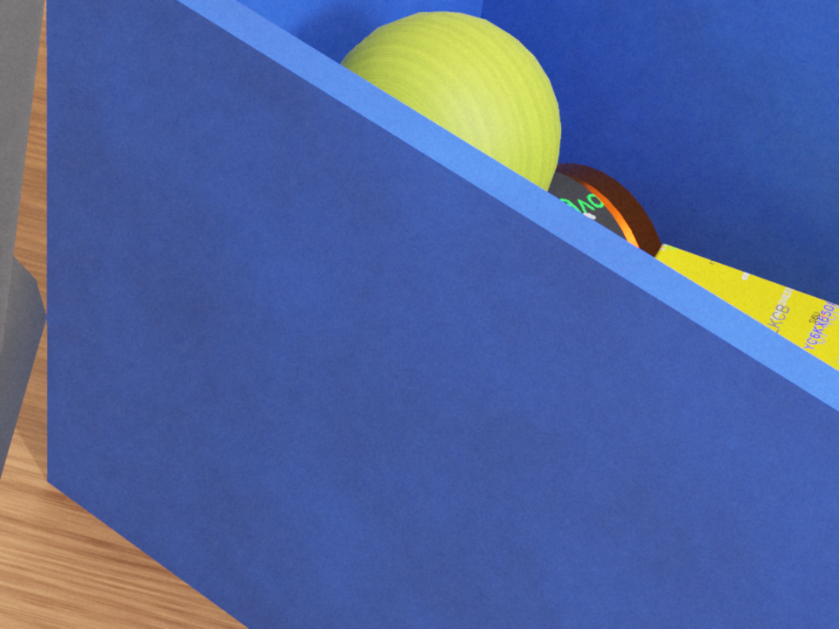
Depth to the spot at column 405, row 9, please. I need it in cm. A rough figure will do. -> 95
Between the spot at column 222, row 397 and the spot at column 37, row 276, which is at greater depth? -> spot at column 37, row 276
How far is the spot at column 111, row 485 from where the picture was taken, in cm? A rough figure will do. -> 92
